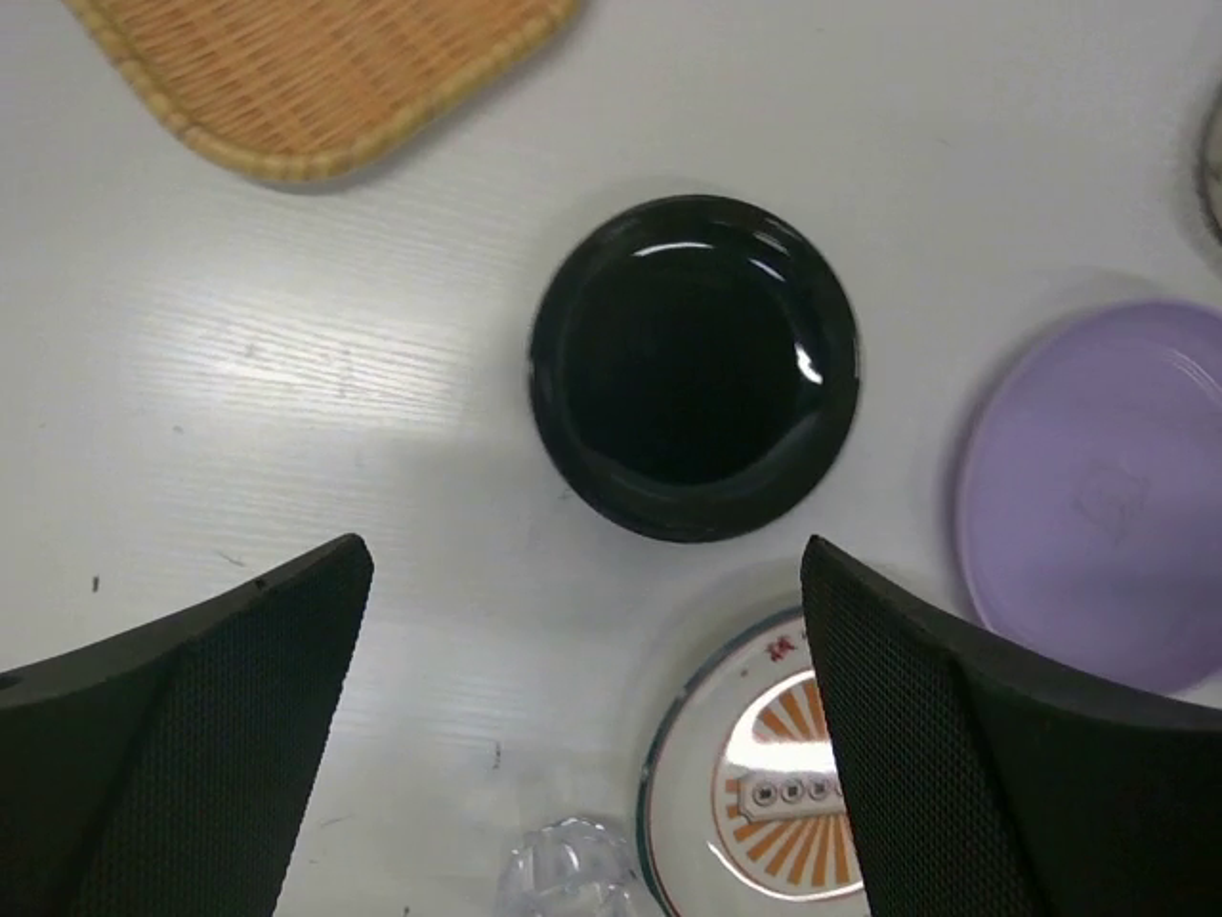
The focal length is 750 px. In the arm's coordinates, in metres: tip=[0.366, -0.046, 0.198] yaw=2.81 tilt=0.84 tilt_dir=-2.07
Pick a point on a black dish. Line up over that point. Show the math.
Black dish: pixel (694, 344)
Spot straight below the gripper: (522, 479)
Gap right in the image: about 0.074 m
Gap up in the image: about 0.059 m
Image right, in the arm's axes = (cos(yaw), sin(yaw)) = (cos(2.81), sin(2.81)) = (-0.946, 0.326)
Image up, in the arm's axes = (-sin(yaw), cos(yaw)) = (-0.326, -0.946)
Move = gap right * image right + gap up * image up = 0.074 * (-0.946, 0.326) + 0.059 * (-0.326, -0.946) = (-0.089, -0.032) m
Target = tip + move = (0.366, -0.046) + (-0.089, -0.032) = (0.277, -0.078) m
Length of the move = sqrt((-0.089)^2 + (-0.032)^2) = 0.095 m
Lined up to begin with (within 0.02 m)? 0.095 >= 0.02, so no
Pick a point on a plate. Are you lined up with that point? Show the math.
Plate: pixel (745, 835)
Spot straight below the gripper: (522, 479)
Gap right in the image: about 0.107 m
Gap up in the image: about -0.175 m
Image right, in the arm's axes = (cos(yaw), sin(yaw)) = (cos(2.81), sin(2.81)) = (-0.946, 0.326)
Image up, in the arm's axes = (-sin(yaw), cos(yaw)) = (-0.326, -0.946)
Move = gap right * image right + gap up * image up = 0.107 * (-0.946, 0.326) + (-0.175) * (-0.326, -0.946) = (-0.044, 0.200) m
Target = tip + move = (0.366, -0.046) + (-0.044, 0.200) = (0.322, 0.154) m
Length of the move = sqrt((-0.044)^2 + 0.200^2) = 0.205 m
Lined up (within 0.02 m)? 0.205 >= 0.02, so no
